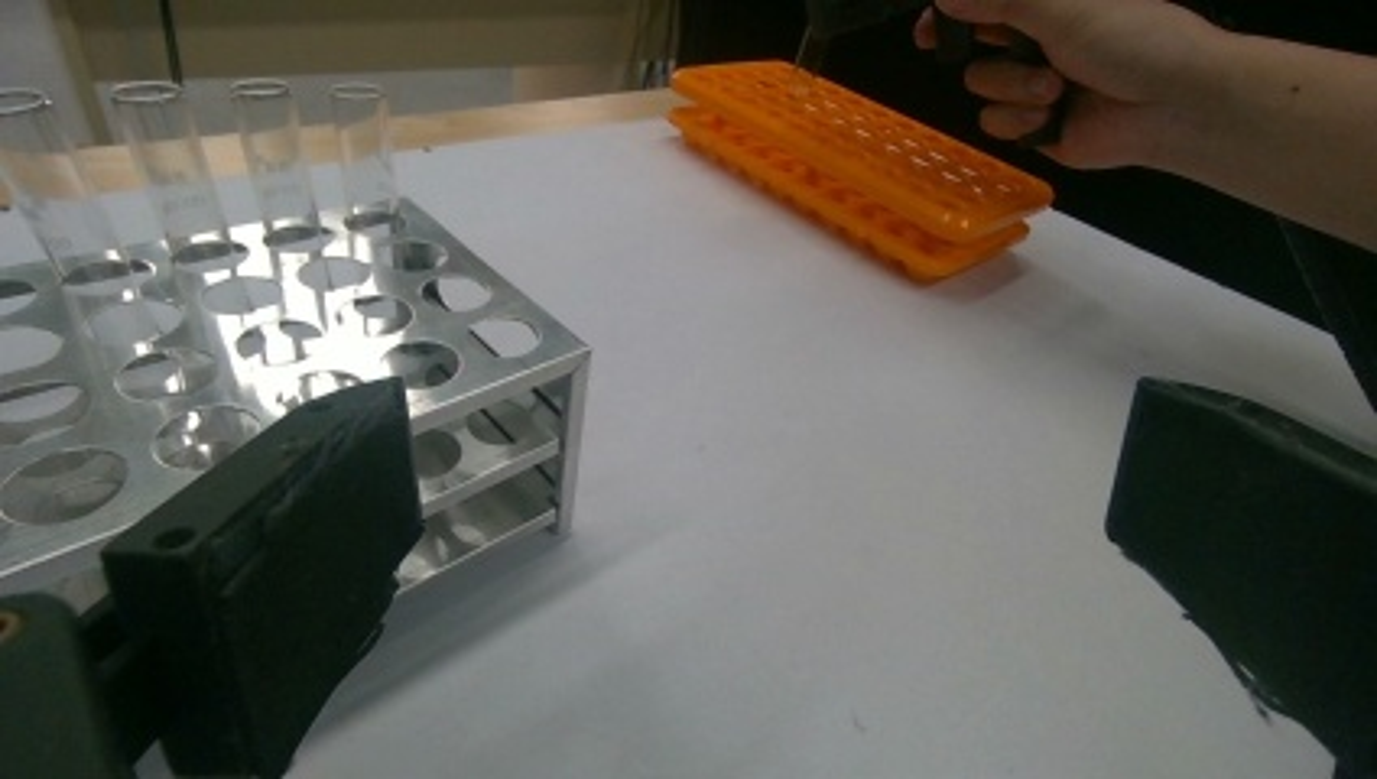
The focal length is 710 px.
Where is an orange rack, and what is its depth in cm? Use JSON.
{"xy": [920, 199], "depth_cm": 39.2}
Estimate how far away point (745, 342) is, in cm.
33.5
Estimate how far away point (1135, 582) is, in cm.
25.8
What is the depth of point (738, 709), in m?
0.194
